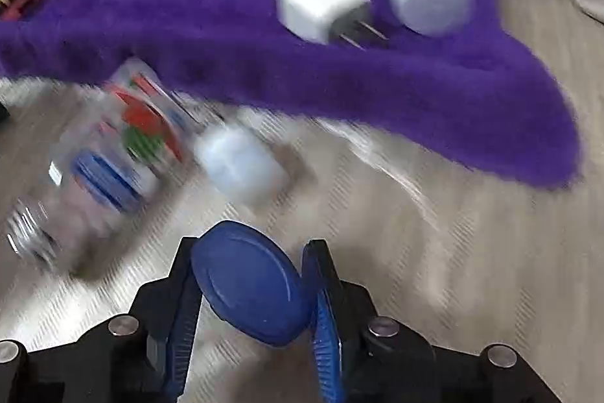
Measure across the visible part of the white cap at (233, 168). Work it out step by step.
Real size ≈ 2.3 cm
Endpoints: (213, 184), (267, 142)
Size in the image = √((267 - 213)² + (184 - 142)²) = 68 px
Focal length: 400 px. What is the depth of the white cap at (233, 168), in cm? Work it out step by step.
Depth = focal length × real size / size in the image = 400 × 2.3 / 68 = 13.5 cm
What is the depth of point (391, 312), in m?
0.115
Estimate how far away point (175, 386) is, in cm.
6.7
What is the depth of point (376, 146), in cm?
14.8
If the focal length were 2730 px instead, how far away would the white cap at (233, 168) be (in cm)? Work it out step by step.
Depth = focal length × real size / size in the image = 2730 × 2.3 / 68 = 92.3 cm
